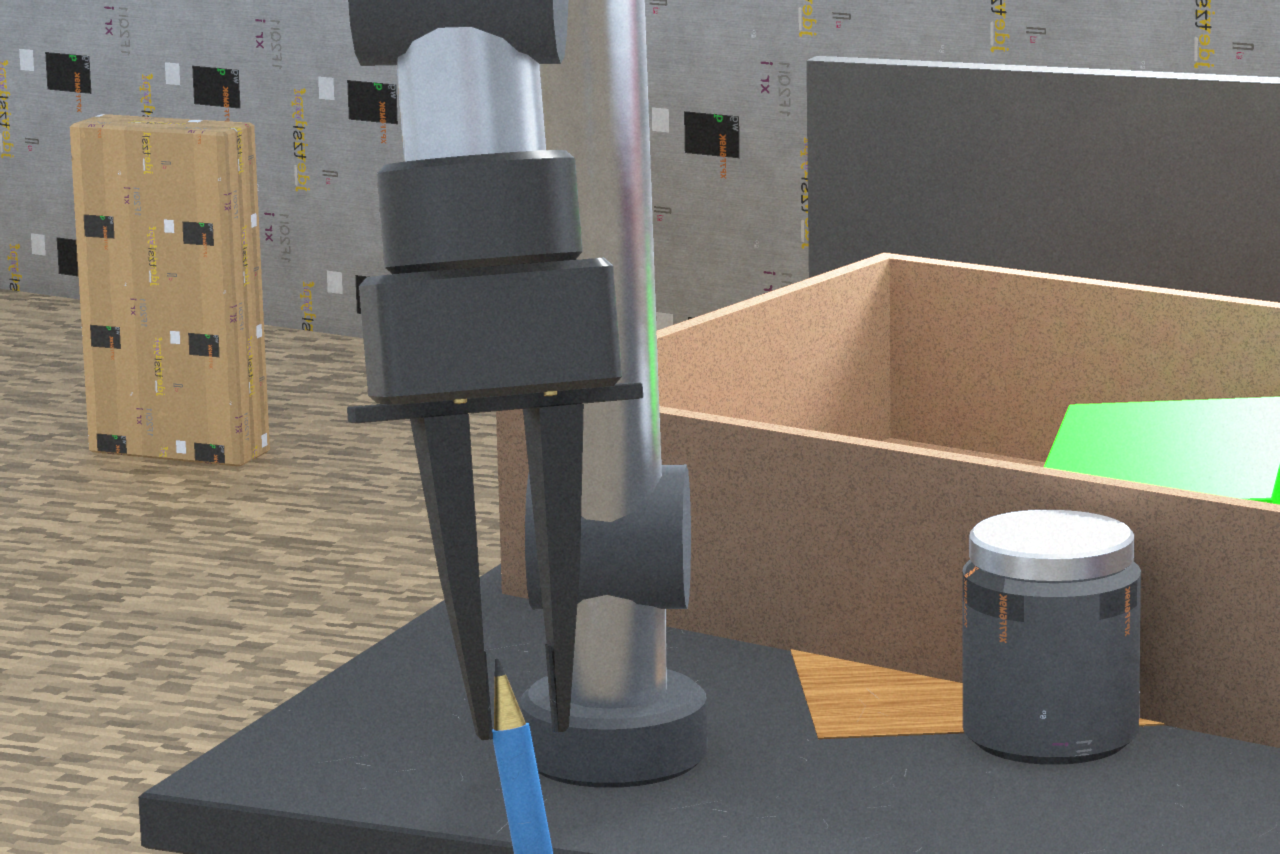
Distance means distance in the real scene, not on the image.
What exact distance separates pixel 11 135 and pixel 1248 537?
472.6 cm

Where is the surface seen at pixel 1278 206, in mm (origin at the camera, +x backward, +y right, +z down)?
(-2556, 419, -145)

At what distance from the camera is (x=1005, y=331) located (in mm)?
2412

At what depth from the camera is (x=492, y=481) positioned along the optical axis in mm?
5263

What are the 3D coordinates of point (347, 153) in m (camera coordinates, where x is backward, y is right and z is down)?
(-6.021, -0.452, -0.423)

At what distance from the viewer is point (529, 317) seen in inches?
56.53

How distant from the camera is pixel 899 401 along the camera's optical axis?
2470mm

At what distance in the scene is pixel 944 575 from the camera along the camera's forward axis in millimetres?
2004

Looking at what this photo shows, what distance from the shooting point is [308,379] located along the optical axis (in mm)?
5837

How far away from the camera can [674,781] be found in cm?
188.2

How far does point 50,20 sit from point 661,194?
46.60 inches

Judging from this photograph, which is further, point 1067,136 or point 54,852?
point 54,852

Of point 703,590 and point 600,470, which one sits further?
point 703,590

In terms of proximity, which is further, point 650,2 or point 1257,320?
point 650,2

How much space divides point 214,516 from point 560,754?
3.293 m

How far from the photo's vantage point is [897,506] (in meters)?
2.012

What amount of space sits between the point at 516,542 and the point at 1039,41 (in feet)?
10.699
